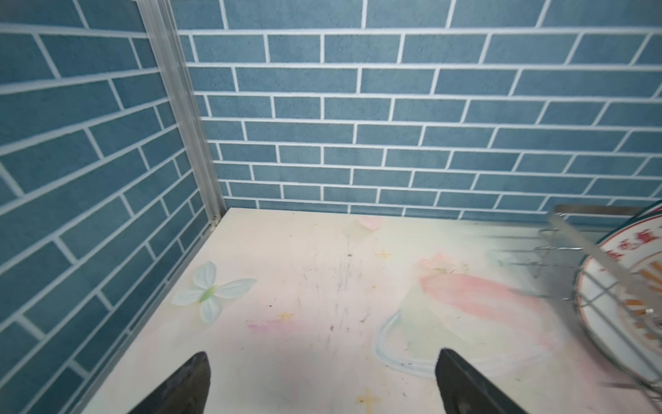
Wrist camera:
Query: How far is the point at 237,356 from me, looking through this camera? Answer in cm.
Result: about 27.2 cm
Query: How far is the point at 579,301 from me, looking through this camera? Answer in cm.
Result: about 28.9 cm
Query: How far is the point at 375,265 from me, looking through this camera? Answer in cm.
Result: about 38.6 cm
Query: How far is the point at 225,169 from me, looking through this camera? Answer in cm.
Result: about 50.8 cm
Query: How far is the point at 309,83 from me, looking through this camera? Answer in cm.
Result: about 40.2 cm
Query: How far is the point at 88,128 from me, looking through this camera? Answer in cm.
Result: about 30.2 cm
